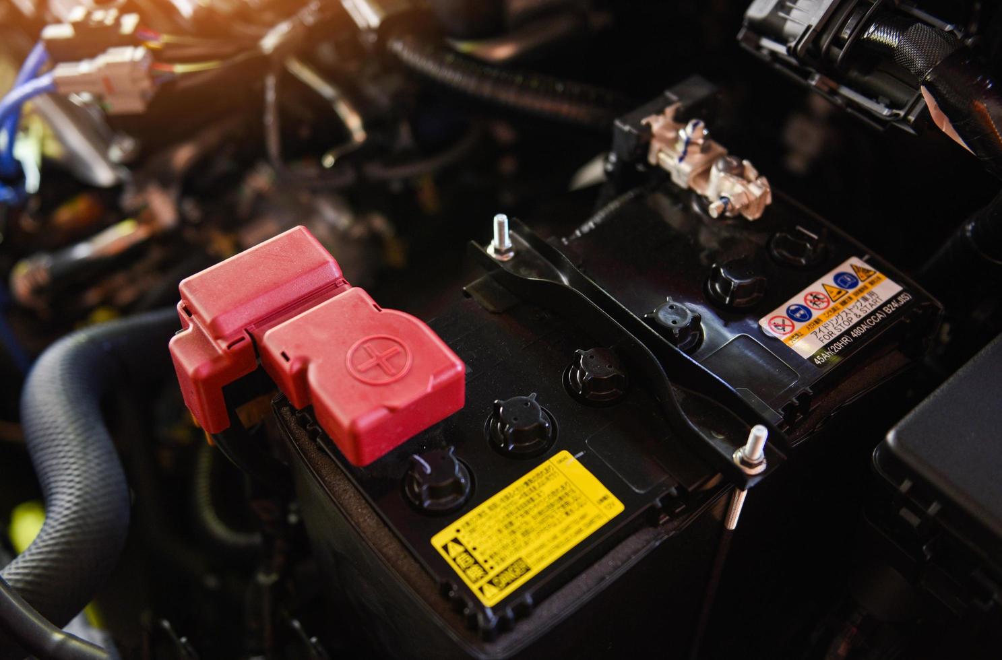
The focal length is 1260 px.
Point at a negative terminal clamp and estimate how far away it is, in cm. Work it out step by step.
Location: (707, 166)
Edges: (645, 118), (763, 211)
Size in the image = √((763 - 645)² + (211 - 118)²) = 150 px
Real size ≈ 6.7 cm
Depth = focal length × real size / size in the image = 1260 × 6.7 / 150 = 56.3 cm
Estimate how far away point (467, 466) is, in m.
0.478
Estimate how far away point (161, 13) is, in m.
0.718
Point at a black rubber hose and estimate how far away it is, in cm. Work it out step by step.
Location: (509, 84)
Edges: (389, 50), (617, 114)
Size in the image = √((617 - 389)² + (114 - 50)²) = 237 px
Real size ≈ 12.8 cm
Depth = focal length × real size / size in the image = 1260 × 12.8 / 237 = 68.1 cm
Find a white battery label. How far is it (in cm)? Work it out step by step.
Location: (837, 310)
Edges: (775, 337), (899, 285)
Size in the image = √((899 - 775)² + (337 - 285)²) = 134 px
Real size ≈ 5.6 cm
Depth = focal length × real size / size in the image = 1260 × 5.6 / 134 = 52.7 cm
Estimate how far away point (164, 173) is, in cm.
77.3
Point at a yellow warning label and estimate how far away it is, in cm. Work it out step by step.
Location: (526, 528)
Edges: (456, 572), (600, 482)
Size in the image = √((600 - 456)² + (572 - 482)²) = 170 px
Real size ≈ 6.3 cm
Depth = focal length × real size / size in the image = 1260 × 6.3 / 170 = 46.7 cm
